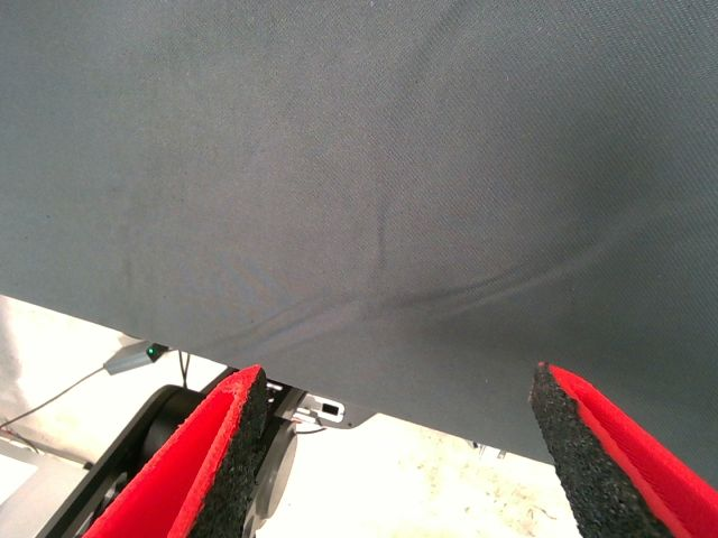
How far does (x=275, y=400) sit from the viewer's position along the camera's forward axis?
23.94 inches

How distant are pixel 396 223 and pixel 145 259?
0.390 ft

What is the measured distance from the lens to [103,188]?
18.7 cm

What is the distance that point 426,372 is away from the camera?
19.2 cm

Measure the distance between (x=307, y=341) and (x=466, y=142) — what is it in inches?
4.31

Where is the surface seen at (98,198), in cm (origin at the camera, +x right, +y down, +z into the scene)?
(-11.7, -3.5, 19.0)

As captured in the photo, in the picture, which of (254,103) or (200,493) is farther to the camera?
(254,103)

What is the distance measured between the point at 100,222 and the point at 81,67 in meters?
0.065

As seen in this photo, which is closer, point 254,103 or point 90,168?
point 254,103

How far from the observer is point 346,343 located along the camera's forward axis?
0.640 feet

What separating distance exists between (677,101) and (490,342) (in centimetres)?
10.3

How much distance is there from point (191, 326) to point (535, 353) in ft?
0.519

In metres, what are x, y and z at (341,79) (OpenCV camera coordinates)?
(-0.007, -0.068, 0.147)

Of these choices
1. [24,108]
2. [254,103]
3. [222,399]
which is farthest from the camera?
[24,108]

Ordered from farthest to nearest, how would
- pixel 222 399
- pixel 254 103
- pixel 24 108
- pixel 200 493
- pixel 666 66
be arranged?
pixel 24 108 > pixel 254 103 > pixel 666 66 > pixel 222 399 > pixel 200 493

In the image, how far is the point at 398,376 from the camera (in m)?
0.196

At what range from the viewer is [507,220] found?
15.6 cm

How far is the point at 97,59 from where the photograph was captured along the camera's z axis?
162mm

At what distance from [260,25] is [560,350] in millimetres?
164

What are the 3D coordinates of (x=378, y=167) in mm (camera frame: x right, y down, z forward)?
(6, -40, 158)

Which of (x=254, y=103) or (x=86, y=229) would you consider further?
(x=86, y=229)

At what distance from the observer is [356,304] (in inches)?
7.29

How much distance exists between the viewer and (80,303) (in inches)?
8.65
